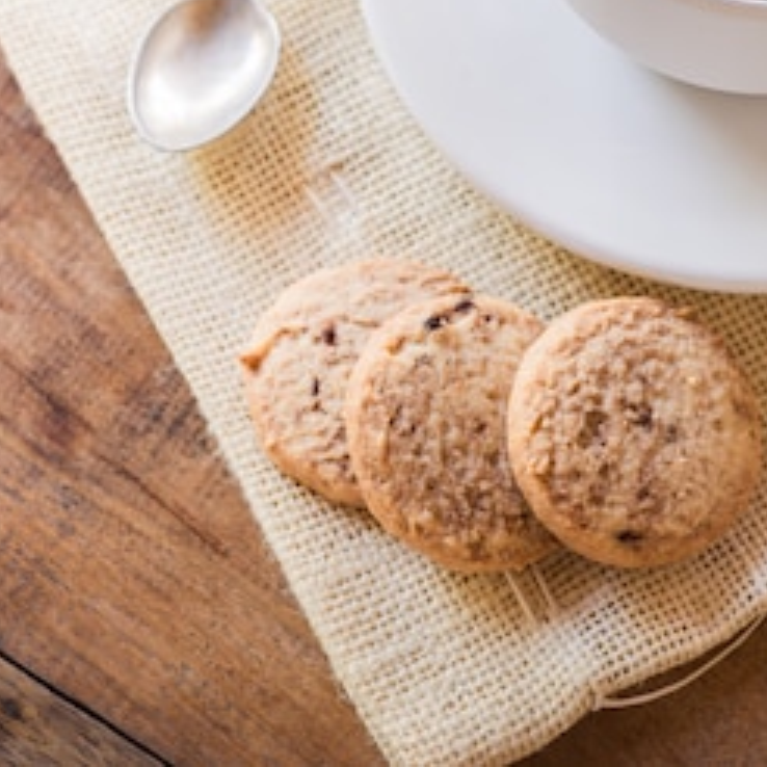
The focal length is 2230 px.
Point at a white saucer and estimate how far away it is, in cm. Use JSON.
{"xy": [646, 123], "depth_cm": 42.2}
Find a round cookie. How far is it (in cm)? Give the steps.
Location: (444, 431)
Edges: (431, 300), (459, 569)
Apparent size = √((459 - 431)² + (569 - 300)²) = 270 px
Physical size ≈ 5.1 cm
Distance = focal length · physical size / apparent size = 2230 · 5.1 / 270 = 42.1 cm
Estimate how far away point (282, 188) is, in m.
0.46
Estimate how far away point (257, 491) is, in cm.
43.9
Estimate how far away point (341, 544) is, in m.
0.43
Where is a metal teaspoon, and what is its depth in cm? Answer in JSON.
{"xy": [235, 23], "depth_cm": 46.0}
